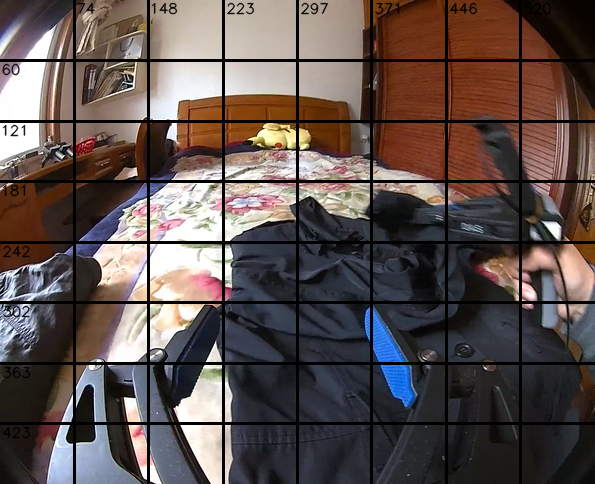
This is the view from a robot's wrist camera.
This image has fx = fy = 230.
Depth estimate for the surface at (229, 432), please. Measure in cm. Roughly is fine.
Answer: 14 cm
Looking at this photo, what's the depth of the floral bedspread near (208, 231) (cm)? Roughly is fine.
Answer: 47 cm
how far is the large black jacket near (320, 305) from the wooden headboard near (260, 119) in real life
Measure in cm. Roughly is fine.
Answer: 169 cm
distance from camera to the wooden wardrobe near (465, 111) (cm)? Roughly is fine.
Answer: 73 cm
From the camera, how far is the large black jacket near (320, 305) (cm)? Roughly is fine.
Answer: 27 cm
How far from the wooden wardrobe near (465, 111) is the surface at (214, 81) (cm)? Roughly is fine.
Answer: 173 cm
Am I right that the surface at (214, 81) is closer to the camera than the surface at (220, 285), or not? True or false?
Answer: false
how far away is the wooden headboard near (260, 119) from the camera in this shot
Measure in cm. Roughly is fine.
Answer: 155 cm
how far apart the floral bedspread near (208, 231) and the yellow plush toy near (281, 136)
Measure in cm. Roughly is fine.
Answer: 124 cm
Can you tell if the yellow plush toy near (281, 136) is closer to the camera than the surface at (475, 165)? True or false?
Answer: false
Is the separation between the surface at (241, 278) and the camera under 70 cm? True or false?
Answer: true
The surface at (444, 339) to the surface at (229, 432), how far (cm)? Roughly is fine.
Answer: 24 cm
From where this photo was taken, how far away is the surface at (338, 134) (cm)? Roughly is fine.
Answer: 173 cm
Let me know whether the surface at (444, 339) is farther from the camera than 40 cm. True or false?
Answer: false
